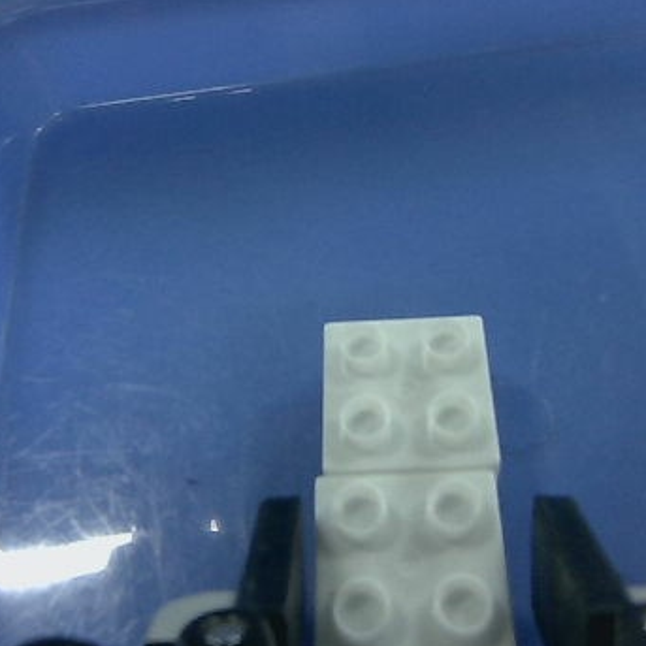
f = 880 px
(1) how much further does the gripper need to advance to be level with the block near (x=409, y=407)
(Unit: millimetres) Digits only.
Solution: 8
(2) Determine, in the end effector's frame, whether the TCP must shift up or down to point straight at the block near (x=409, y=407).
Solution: up
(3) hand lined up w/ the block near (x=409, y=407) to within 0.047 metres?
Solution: yes
